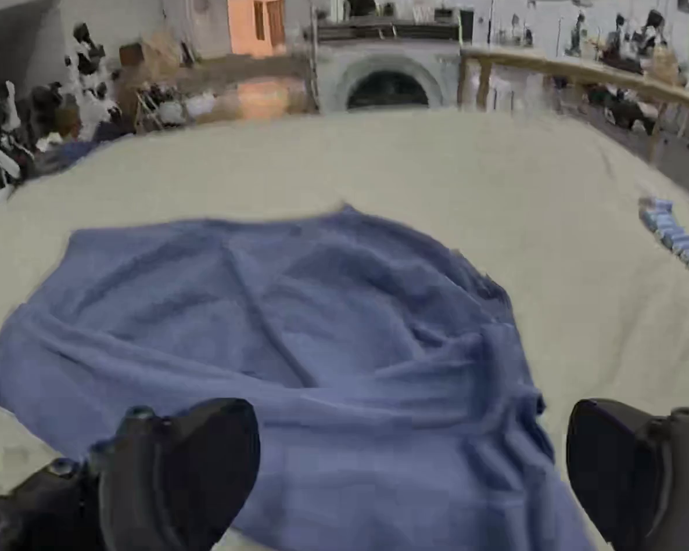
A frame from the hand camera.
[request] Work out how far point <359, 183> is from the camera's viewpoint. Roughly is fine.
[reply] 50 centimetres
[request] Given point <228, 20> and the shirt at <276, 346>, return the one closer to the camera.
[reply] the shirt at <276, 346>
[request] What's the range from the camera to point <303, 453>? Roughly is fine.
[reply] 20 centimetres
